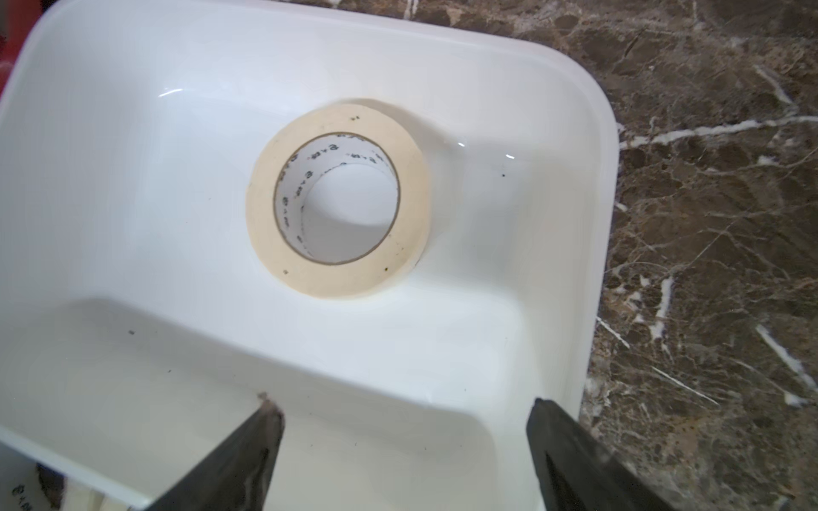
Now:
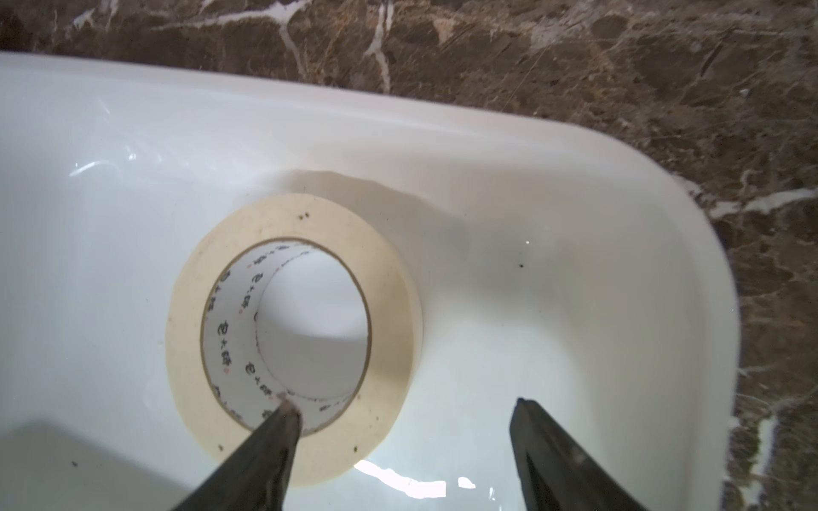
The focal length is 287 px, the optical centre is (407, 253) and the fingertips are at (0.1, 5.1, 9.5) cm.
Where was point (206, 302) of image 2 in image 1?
[279, 174]
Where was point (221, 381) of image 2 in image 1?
[285, 231]
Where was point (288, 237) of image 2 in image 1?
[343, 132]
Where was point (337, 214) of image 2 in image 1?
[379, 118]
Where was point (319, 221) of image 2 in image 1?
[366, 122]
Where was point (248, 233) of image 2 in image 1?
[313, 128]
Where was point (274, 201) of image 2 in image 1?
[333, 108]
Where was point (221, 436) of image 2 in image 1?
[286, 264]
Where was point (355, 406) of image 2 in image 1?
[386, 241]
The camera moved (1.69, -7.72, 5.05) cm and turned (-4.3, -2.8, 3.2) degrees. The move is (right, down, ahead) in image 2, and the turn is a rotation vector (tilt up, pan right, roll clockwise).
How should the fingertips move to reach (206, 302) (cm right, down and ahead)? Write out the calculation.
In image 1: (279, 174)
Lens distortion: small
With the camera's turn undone = (279, 174) rotated by (4.3, 2.8, -3.2) degrees = (288, 159)
Shift in y = 159 - 302 = -143 px
Pixels from centre = 159 - 253 = -94 px
Depth = (focal length × move down - pixels from centre × move ahead) / shift = (287 × (-7.72) - (-94) × 5.05) / (-143) = (-2215.64 - (-474.7)) / (-143) = -1740.94 / (-143) = 12.2 cm
Right of the camera ≈ -8.6 cm
Down from the camera ≈ 1.9 cm
Offset = (right, down, depth) - fingertips = (-8.6, 1.9, 12.2) - (0.1, 5.1, 9.5) = (-8.7, -3.2, 2.7) cm
If I closed now, would that point be between the fingertips? no
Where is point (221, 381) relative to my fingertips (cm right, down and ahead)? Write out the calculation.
In image 1: (285, 231)
Lens distortion: small
With the camera's turn undone = (285, 231) rotated by (4.3, 2.8, -3.2) degrees = (299, 216)
Shift in y = 216 - 381 = -165 px
Pixels from centre = 216 - 253 = -37 px
Depth = (focal length × move down - pixels from centre × move ahead) / shift = (287 × (-7.72) - (-37) × 5.05) / (-165) = (-2215.64 - (-186.85)) / (-165) = -2028.79 / (-165) = 12.3 cm
Right of the camera ≈ -8.0 cm
Down from the camera ≈ 5.1 cm
Offset = (right, down, depth) - fingertips = (-8.0, 5.1, 12.3) - (0.1, 5.1, 9.5) = (-8.1, 0.0, 2.8) cm
If I closed now, would that point be between the fingertips? no
